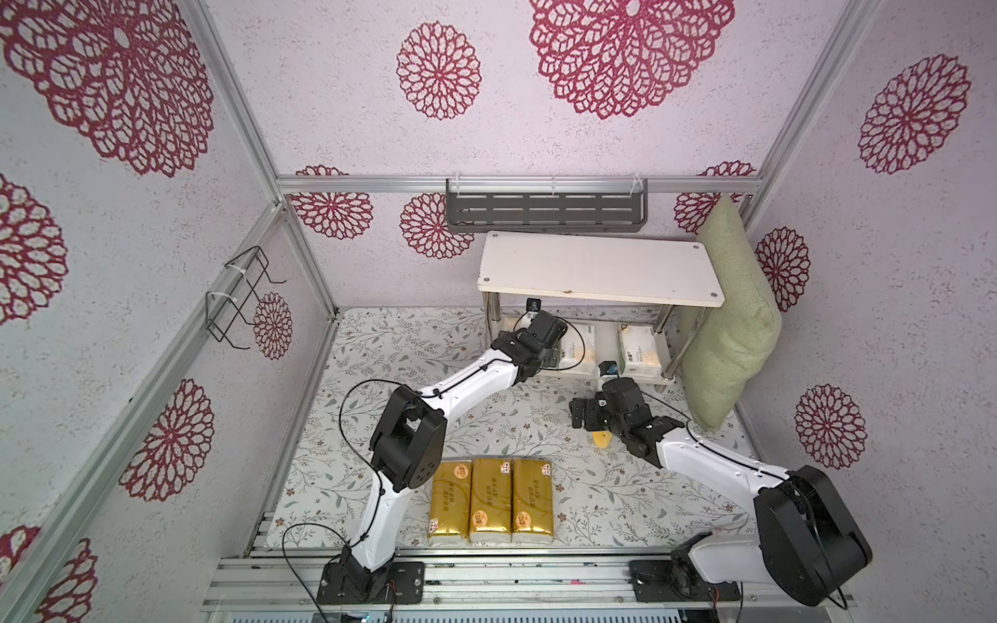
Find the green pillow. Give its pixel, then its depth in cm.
(728, 342), 77.5 cm
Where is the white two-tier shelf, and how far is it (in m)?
(640, 270), 0.838 m
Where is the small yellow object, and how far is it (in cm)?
(602, 439), 92.9 cm
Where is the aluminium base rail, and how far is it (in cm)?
(526, 571), 78.5 cm
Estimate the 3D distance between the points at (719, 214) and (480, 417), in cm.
76.1
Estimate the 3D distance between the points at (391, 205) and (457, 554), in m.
0.85
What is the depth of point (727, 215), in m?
0.90
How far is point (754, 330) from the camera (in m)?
0.70
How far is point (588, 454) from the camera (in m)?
0.93
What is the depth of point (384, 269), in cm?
116.5
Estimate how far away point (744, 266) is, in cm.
79.8
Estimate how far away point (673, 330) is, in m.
1.19
